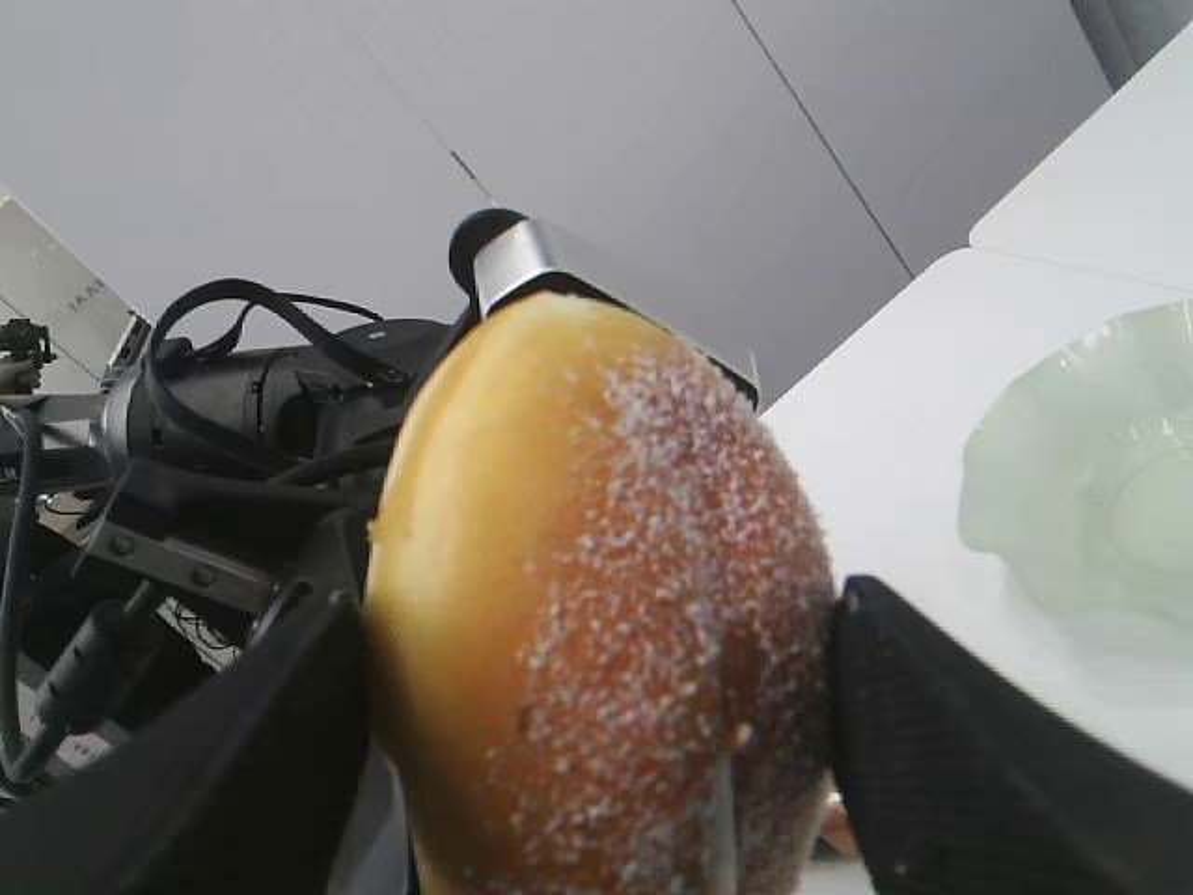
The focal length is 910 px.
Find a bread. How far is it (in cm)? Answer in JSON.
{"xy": [599, 605], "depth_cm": 10.0}
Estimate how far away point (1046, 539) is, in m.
0.511
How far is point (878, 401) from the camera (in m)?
0.735
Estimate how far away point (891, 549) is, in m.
0.608
